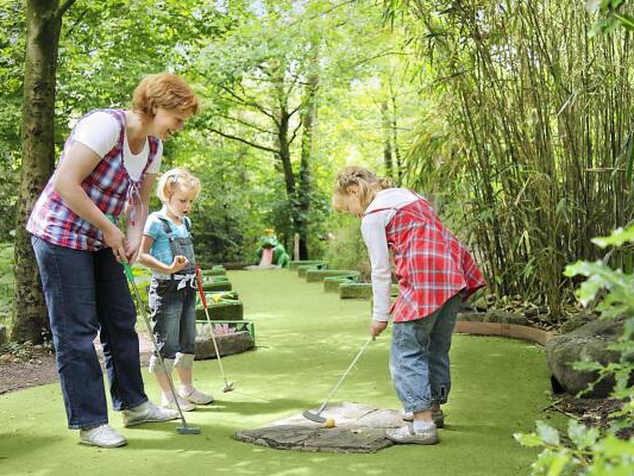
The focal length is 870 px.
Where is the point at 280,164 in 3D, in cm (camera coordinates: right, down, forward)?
(-87, -174, 2079)

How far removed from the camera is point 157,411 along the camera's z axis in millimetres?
3920

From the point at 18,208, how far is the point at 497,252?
334 centimetres

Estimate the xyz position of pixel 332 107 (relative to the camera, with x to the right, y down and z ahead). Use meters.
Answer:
(0.35, -2.92, 19.62)

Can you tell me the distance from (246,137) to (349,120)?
2.35m

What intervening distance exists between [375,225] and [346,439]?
2.77 feet

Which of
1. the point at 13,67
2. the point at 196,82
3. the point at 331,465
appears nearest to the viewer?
the point at 331,465

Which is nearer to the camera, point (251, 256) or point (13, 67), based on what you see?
point (13, 67)

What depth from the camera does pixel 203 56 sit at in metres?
13.8

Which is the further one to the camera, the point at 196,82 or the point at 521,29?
the point at 196,82

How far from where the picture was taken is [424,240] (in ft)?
11.5

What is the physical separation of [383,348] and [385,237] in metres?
2.33

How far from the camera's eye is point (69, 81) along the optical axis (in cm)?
1188

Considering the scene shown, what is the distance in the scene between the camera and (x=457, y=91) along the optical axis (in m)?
6.04

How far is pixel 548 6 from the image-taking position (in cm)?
551

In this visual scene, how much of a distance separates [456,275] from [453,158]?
3200 mm

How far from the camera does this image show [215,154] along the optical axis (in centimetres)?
1832

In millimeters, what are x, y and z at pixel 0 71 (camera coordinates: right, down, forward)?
(-3765, -1975, 10507)

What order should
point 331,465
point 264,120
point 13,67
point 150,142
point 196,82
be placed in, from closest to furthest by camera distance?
point 331,465
point 150,142
point 13,67
point 196,82
point 264,120

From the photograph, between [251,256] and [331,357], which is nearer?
[331,357]

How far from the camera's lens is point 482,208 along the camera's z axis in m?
6.26

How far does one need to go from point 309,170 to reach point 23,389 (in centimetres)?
1335

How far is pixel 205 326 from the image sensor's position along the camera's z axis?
19.9ft
